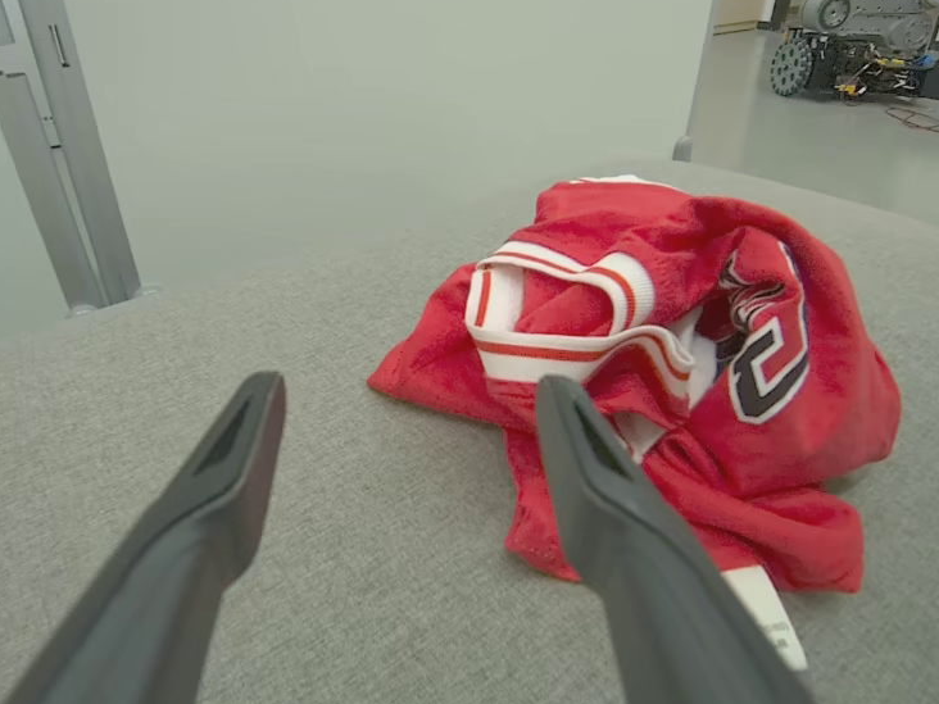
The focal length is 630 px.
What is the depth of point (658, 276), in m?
0.203
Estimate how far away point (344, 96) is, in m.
0.731
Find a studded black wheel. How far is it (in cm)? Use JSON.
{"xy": [792, 59], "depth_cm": 225.6}
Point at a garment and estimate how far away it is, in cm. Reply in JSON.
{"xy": [661, 294], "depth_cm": 20.2}
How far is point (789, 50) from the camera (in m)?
2.246
